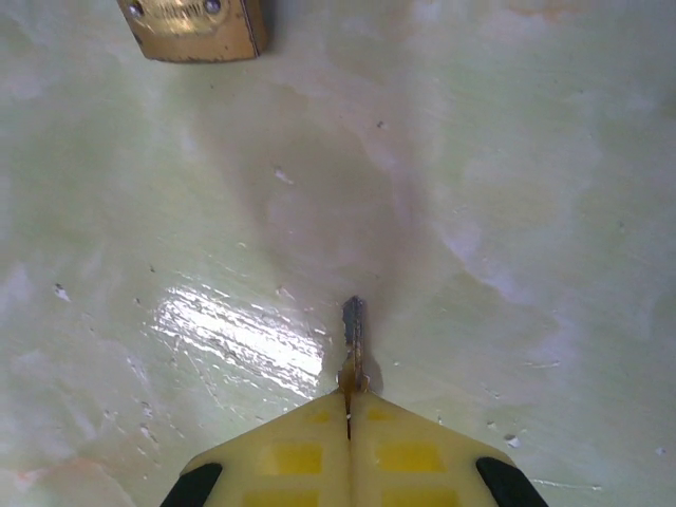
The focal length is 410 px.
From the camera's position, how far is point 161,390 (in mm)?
112

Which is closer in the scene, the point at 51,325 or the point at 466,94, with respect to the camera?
the point at 466,94

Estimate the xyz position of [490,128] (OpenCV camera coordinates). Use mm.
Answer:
(32, -27, 87)

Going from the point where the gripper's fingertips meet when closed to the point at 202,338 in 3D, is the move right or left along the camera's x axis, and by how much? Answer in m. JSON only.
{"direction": "left", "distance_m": 0.038}

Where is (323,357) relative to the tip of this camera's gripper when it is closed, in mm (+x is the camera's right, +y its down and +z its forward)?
(-6, -11, 8)

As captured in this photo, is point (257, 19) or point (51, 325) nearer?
point (257, 19)

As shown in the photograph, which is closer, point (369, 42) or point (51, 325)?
point (369, 42)

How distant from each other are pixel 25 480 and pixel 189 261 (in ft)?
0.30

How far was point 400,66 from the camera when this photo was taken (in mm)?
90

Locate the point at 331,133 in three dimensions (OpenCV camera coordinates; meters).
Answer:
(-0.002, -0.028, 0.095)

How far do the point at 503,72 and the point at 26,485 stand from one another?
17.5 centimetres

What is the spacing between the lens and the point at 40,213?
116mm

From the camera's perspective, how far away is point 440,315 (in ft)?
0.31

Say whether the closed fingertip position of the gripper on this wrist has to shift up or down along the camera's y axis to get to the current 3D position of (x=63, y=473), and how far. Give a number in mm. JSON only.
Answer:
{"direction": "down", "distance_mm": 29}

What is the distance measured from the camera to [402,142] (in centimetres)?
9.2

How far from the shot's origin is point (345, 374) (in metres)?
0.10

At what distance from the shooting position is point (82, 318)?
0.379 ft

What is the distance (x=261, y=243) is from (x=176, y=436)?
0.196 feet

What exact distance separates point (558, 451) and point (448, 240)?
0.173 ft

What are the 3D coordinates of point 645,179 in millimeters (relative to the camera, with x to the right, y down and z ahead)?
(61, -15, 82)

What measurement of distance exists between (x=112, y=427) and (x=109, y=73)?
98 millimetres

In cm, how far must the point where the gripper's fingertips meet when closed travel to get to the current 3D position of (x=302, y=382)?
1.5

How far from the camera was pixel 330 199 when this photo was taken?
0.317ft

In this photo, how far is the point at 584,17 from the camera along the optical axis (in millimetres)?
81

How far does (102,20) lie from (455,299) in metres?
0.11
